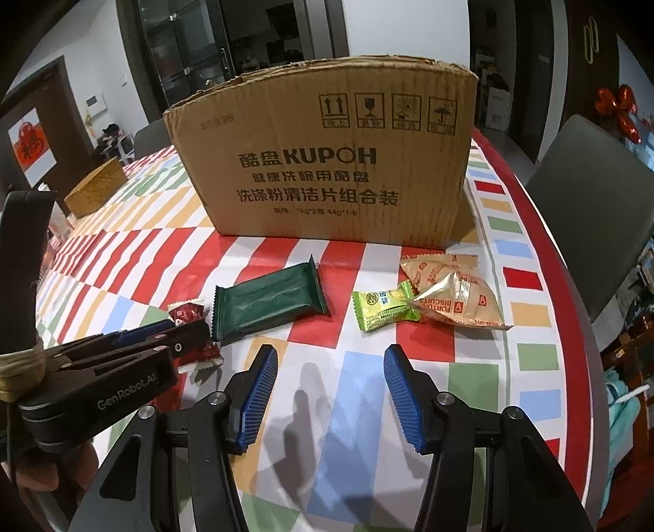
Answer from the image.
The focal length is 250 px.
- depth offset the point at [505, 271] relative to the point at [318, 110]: 5.3 centimeters
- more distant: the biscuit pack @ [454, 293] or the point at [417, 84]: the biscuit pack @ [454, 293]
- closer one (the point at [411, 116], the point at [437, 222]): the point at [411, 116]
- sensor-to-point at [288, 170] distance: 16.9 centimeters
